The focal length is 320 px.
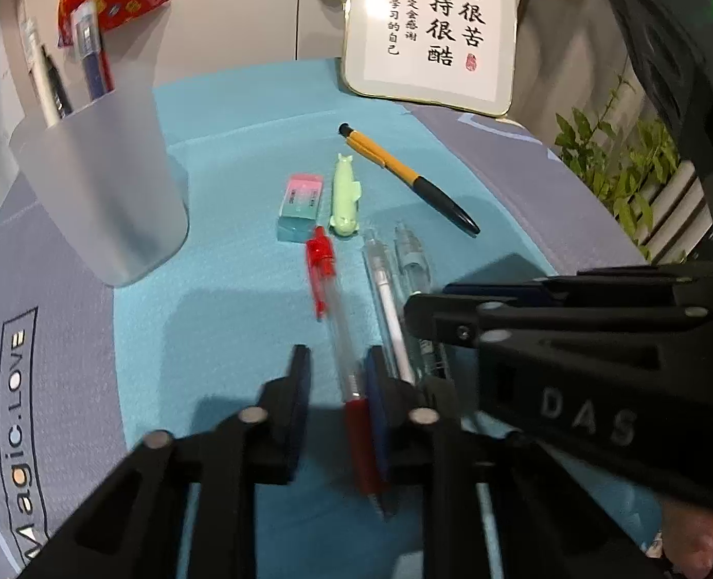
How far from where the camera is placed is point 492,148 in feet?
0.82

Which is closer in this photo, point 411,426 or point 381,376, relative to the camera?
point 411,426

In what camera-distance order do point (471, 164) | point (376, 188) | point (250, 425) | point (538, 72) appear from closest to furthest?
1. point (250, 425)
2. point (376, 188)
3. point (471, 164)
4. point (538, 72)

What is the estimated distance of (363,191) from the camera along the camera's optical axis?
0.19m

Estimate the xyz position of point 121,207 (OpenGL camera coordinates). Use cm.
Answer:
(-10.0, 3.4, -10.4)

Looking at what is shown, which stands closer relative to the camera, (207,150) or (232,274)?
(232,274)

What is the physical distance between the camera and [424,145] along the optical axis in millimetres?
232

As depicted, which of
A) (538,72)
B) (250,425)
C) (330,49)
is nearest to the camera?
(250,425)

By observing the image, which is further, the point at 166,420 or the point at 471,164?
the point at 471,164

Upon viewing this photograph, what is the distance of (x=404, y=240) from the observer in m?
0.17

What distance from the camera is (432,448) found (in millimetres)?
69

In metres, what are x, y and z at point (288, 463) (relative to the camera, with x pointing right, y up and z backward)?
(-0.016, -0.043, -0.068)

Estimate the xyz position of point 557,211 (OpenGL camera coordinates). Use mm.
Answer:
(165, 62, -214)

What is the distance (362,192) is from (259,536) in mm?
189

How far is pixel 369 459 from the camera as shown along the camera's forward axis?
0.335ft

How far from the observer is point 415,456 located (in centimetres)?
7.0

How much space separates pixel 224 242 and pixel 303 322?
6.4cm

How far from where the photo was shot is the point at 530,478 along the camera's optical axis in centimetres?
5.6

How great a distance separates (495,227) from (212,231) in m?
0.17

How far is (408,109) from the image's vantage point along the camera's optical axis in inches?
10.44

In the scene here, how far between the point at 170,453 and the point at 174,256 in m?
0.12

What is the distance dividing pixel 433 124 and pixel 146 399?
295 millimetres
